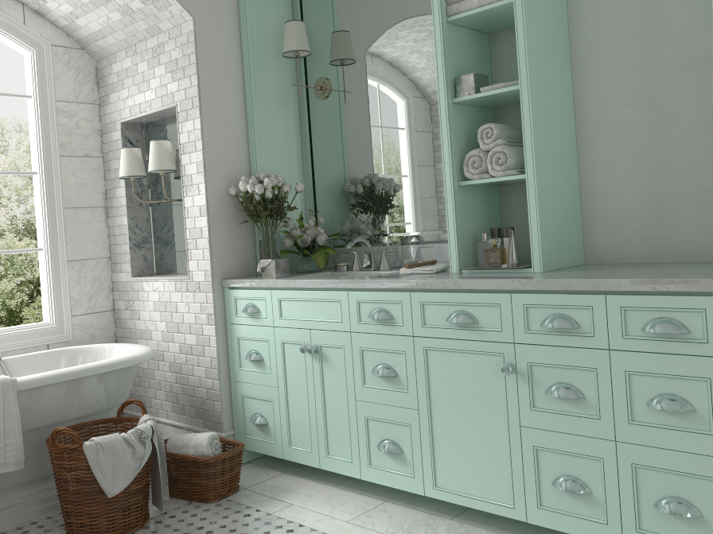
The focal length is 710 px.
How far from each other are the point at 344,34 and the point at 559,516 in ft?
10.0

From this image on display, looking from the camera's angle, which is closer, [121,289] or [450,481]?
[450,481]

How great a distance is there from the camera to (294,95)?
4.72 m

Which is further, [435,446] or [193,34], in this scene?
[193,34]

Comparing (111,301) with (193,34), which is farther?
(111,301)

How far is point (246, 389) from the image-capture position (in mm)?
4261

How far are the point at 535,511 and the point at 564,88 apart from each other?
6.38 ft

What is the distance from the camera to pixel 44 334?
15.5ft

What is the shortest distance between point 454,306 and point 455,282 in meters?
0.11

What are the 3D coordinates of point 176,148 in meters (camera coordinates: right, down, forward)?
(-1.23, -0.81, 4.73)

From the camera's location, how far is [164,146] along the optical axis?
4416 mm

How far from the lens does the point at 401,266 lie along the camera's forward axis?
4.28 m

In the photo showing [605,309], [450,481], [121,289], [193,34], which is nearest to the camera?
[605,309]

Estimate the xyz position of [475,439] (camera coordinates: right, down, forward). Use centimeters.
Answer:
(53, 77, 319)

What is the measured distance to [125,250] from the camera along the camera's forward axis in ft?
16.2

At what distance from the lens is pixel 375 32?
4265 mm

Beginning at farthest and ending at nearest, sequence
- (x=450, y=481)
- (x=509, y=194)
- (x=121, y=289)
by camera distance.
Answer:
1. (x=121, y=289)
2. (x=509, y=194)
3. (x=450, y=481)

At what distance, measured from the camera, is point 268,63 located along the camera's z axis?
179 inches

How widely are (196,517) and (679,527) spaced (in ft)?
7.31

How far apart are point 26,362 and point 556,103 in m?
3.45

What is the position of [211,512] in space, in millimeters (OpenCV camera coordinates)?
(-744, 1254, 3661)

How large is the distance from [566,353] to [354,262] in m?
1.70

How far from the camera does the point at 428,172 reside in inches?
161
